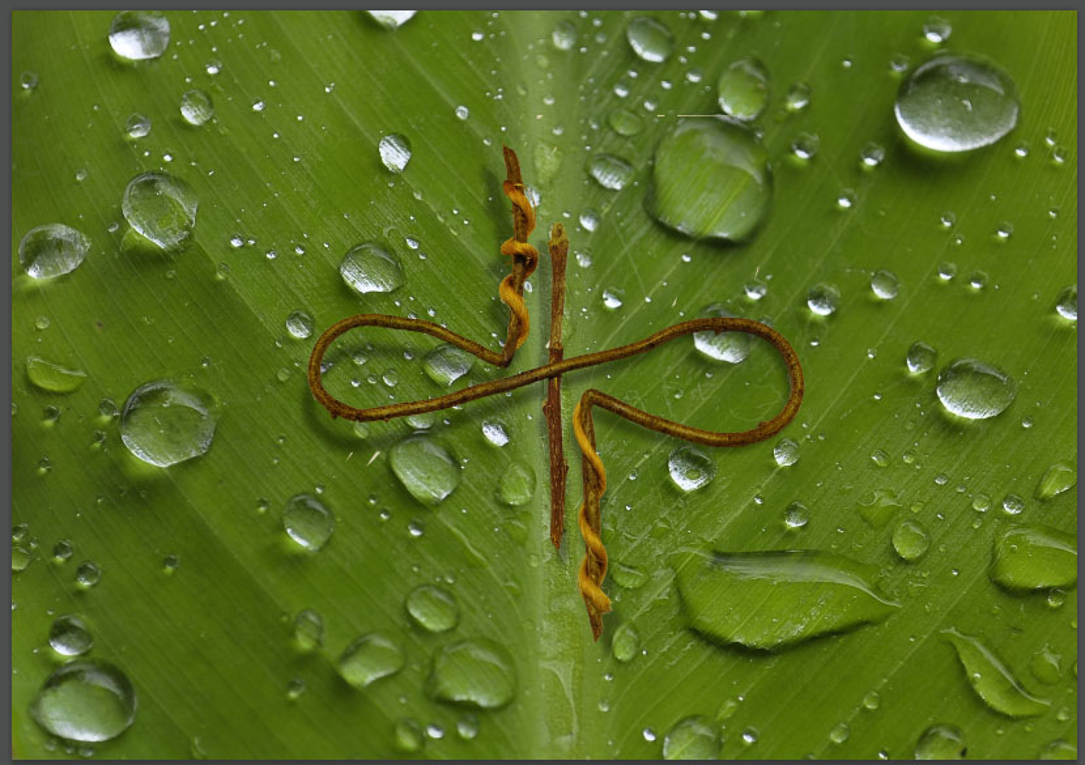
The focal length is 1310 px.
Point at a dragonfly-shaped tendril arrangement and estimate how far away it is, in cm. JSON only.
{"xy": [552, 374], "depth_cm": 11.7}
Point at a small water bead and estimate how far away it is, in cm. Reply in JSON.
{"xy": [710, 181], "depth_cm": 12.2}
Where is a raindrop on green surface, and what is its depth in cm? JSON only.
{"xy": [957, 103], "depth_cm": 12.2}
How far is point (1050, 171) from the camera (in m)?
0.122
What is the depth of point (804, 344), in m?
0.120
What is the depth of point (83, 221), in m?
0.123
